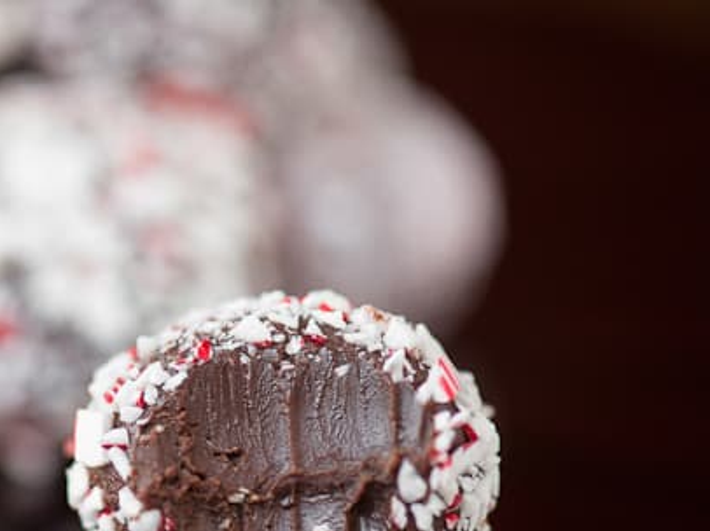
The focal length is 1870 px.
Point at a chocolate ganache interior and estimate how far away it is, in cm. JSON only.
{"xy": [282, 465], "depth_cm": 12.1}
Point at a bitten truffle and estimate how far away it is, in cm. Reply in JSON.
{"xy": [287, 481], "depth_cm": 12.1}
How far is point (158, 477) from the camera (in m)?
0.12
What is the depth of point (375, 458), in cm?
12.0
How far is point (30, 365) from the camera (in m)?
0.17
